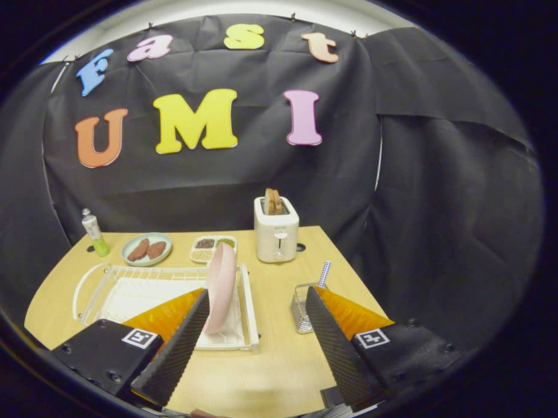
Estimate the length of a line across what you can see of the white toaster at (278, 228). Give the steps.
True size ≈ 12.7 cm
Edge pixels: (255, 230), (297, 228)
Size in pixels = sqrt((297 - 255)^2 + (230 - 228)^2) = 42 px
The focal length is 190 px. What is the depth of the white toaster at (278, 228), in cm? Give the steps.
Depth = focal length * true size / size in pixels = 190 * 12.7 / 42 = 57.5 cm
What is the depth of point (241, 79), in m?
0.61
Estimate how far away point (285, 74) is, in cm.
62.2
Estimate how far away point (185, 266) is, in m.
0.58
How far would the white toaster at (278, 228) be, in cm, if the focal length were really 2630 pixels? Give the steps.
Depth = focal length * true size / size in pixels = 2630 * 12.7 / 42 = 795.3 cm
